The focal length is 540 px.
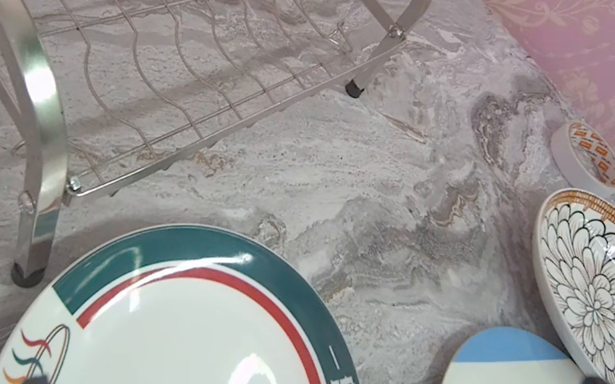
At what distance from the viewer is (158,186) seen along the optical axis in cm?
36.6

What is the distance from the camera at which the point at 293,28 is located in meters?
0.51

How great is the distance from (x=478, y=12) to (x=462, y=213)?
0.33m

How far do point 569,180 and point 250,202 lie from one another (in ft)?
1.34

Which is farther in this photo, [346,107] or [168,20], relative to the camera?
[346,107]

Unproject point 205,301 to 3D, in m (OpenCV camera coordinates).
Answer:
(-0.061, 0.059, 0.339)

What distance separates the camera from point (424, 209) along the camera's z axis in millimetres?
483

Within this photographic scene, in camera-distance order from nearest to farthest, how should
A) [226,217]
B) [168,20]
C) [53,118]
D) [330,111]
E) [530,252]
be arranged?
1. [53,118]
2. [226,217]
3. [168,20]
4. [330,111]
5. [530,252]

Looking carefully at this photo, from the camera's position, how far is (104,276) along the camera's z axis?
12.09 inches

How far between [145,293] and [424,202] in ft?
0.86

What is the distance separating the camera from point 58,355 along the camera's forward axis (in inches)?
11.23

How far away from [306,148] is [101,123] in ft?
0.53

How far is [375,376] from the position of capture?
0.39 m

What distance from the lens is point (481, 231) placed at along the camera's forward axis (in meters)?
0.51

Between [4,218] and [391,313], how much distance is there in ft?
0.86

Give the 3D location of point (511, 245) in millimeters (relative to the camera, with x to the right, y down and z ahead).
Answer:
(193, 44, 520)

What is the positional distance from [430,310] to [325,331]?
0.371 feet

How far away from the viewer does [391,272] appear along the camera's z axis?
1.416ft

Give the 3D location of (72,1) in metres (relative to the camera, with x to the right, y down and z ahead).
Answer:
(-0.179, -0.137, 0.395)

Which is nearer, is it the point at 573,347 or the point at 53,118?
the point at 53,118

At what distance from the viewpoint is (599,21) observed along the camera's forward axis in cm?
71.2

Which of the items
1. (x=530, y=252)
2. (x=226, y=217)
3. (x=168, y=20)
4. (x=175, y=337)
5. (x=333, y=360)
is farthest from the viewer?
(x=530, y=252)

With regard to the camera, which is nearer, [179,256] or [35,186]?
[35,186]
